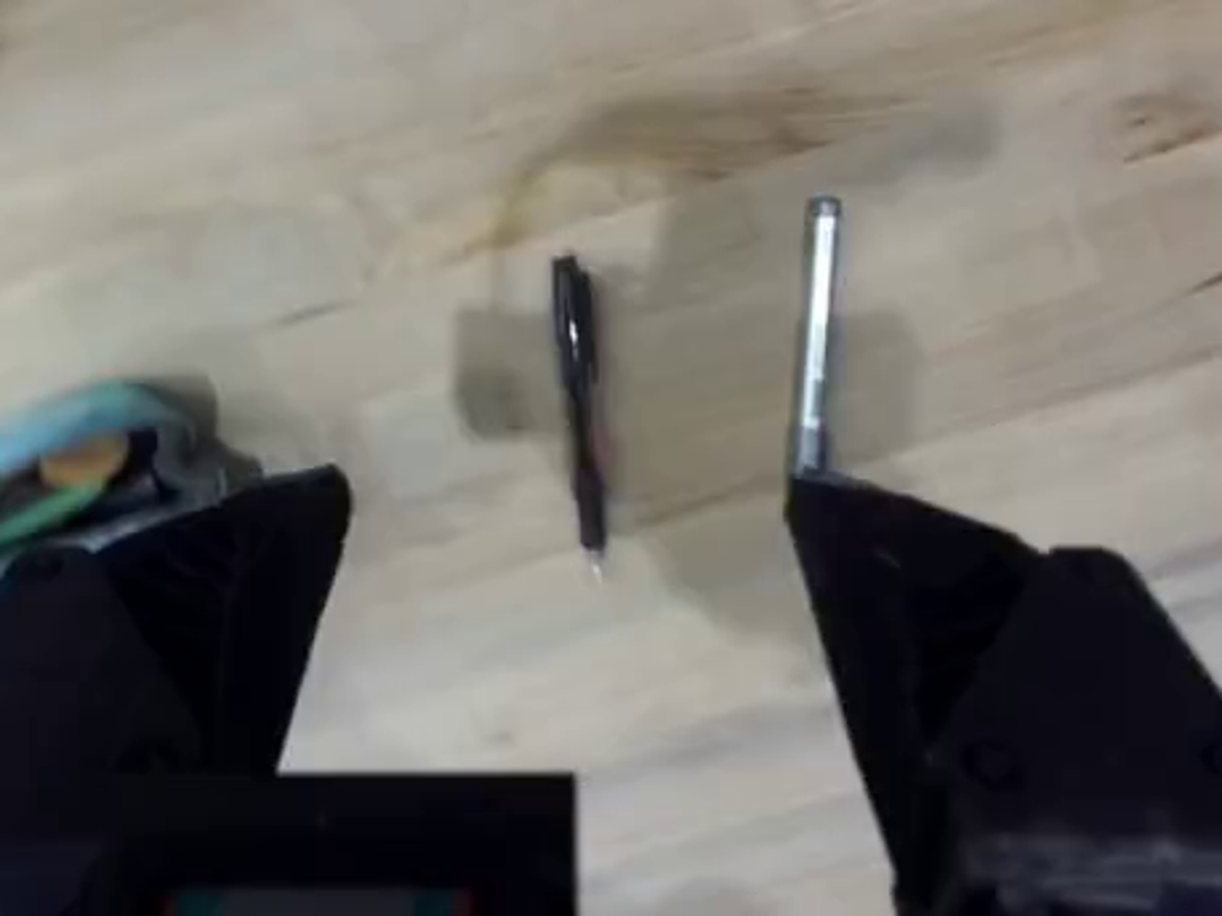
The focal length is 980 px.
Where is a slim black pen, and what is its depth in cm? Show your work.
Pixel: (576, 414)
Opposite edges: (570, 254), (590, 554)
Size in the image = √((590 − 570)² + (554 − 254)²) = 301 px
Real size ≈ 13.3 cm
Depth = focal length × real size / size in the image = 980 × 13.3 / 301 = 43.3 cm
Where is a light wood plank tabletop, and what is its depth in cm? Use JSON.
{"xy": [1188, 304], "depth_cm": 41.4}
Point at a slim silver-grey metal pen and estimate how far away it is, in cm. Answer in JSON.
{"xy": [815, 331], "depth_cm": 41.5}
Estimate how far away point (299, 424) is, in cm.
43.9
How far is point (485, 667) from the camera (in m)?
0.451
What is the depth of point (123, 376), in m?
0.440
